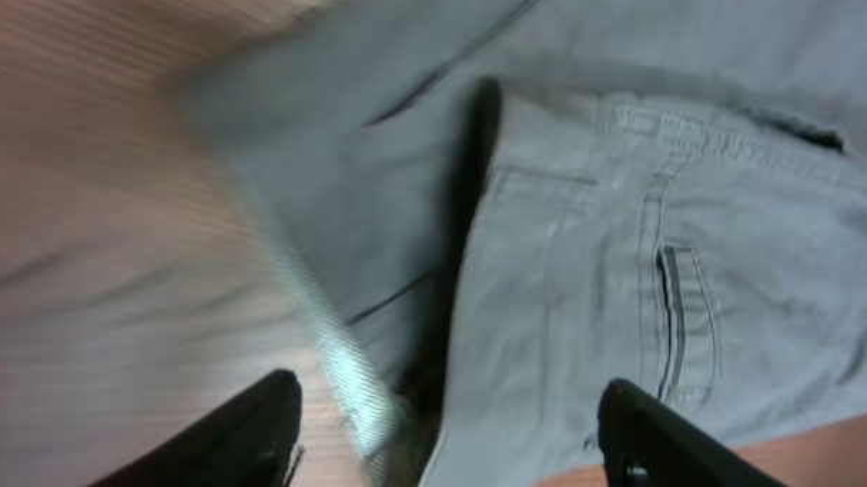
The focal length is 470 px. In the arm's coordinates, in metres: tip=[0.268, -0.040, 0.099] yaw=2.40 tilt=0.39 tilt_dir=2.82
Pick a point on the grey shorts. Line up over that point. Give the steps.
Grey shorts: pixel (685, 266)
Spot straight below the gripper: (358, 237)
Error right in the image ≈ 0.173 m
Error up in the image ≈ -0.031 m
Image right, in the arm's axes = (cos(yaw), sin(yaw)) = (cos(2.40), sin(2.40)) = (-0.737, 0.675)
Image up, in the arm's axes = (-sin(yaw), cos(yaw)) = (-0.675, -0.737)
Move = error right × image right + error up × image up = 0.173 × (-0.737, 0.675) + (-0.031) × (-0.675, -0.737) = (-0.107, 0.140) m
Goal = tip + move = (0.268, -0.040) + (-0.107, 0.140) = (0.161, 0.100) m
Length of the move = √((-0.107)² + 0.140²) = 0.176 m
Lined up before moving (within 0.02 m)? 0.176 ≥ 0.02, so no
